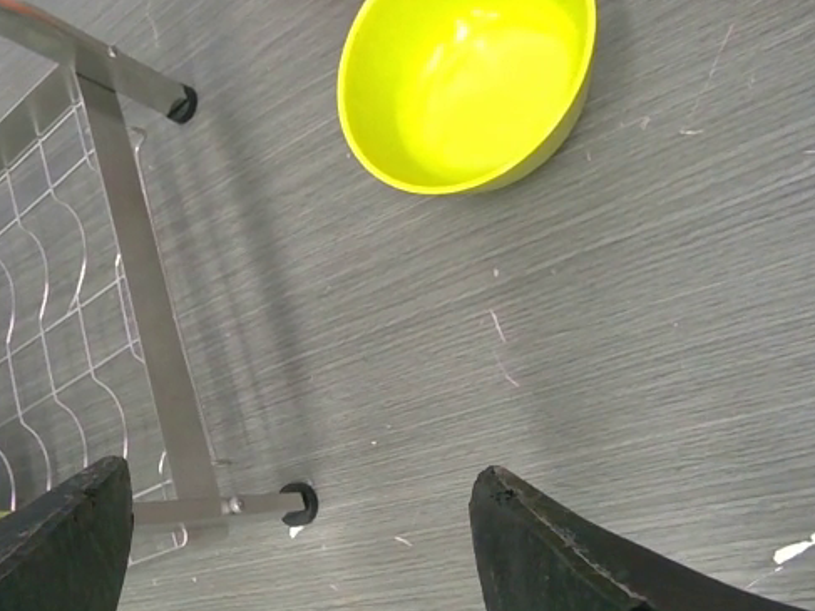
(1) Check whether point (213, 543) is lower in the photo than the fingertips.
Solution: yes
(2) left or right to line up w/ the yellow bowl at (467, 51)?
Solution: right
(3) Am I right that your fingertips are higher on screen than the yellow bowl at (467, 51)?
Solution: no
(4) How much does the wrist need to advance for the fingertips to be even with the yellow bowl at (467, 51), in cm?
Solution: 25.3 cm
